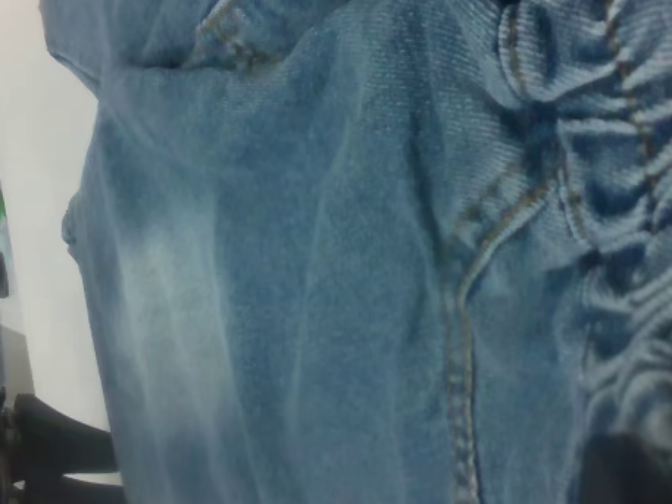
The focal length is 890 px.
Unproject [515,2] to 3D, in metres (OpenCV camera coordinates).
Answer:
(0.031, -0.043, 0.156)

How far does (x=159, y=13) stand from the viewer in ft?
1.18

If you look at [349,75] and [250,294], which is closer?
[349,75]

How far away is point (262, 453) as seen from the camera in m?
0.34

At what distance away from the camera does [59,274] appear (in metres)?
0.74

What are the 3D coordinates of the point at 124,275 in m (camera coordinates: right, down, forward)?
(-0.112, 0.012, 0.472)

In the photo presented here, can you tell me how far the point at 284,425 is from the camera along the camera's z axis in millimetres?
315

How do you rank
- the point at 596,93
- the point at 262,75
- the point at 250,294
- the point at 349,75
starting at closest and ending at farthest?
the point at 596,93
the point at 349,75
the point at 262,75
the point at 250,294

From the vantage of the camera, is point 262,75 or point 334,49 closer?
point 334,49

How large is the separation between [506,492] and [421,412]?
3.6cm

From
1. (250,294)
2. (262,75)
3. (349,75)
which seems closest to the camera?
(349,75)

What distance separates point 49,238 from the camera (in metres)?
0.76

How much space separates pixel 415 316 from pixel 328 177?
47mm

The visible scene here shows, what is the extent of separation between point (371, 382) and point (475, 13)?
12.2 centimetres

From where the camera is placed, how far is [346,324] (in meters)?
0.25

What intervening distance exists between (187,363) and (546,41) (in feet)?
0.99

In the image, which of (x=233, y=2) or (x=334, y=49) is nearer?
(x=334, y=49)

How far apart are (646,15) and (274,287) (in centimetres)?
19.6

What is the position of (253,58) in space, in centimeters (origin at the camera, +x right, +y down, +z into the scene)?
(-2.5, -6.0, 27.7)

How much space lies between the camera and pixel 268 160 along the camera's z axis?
11.25 inches

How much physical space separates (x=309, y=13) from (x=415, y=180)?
0.226 feet

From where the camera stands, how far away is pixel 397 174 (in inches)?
7.85

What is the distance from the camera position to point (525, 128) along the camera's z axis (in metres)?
0.16
